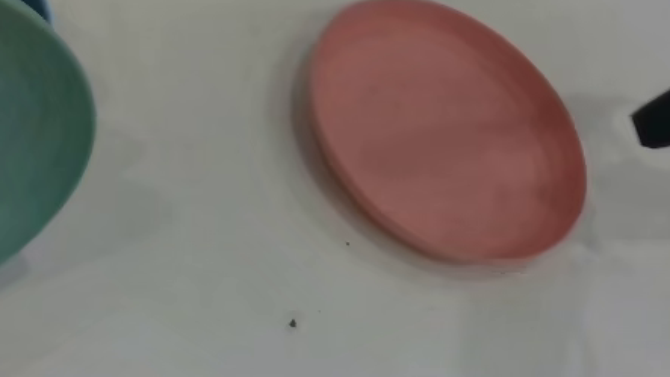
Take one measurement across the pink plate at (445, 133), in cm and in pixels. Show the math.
Physical span: about 19.8 cm
Opposite edges: (332, 21), (554, 244)
Span in pixels = sqrt((554 - 332)^2 + (244 - 21)^2) = 315 px
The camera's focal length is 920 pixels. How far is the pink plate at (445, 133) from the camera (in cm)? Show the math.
Distance = focal length * physical span / span in pixels = 920 * 19.8 / 315 = 57.8 cm
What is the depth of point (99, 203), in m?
0.47
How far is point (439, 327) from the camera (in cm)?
53.0
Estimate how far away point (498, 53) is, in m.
0.65
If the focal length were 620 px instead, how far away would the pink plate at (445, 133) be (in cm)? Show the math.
Distance = focal length * physical span / span in pixels = 620 * 19.8 / 315 = 39.0 cm
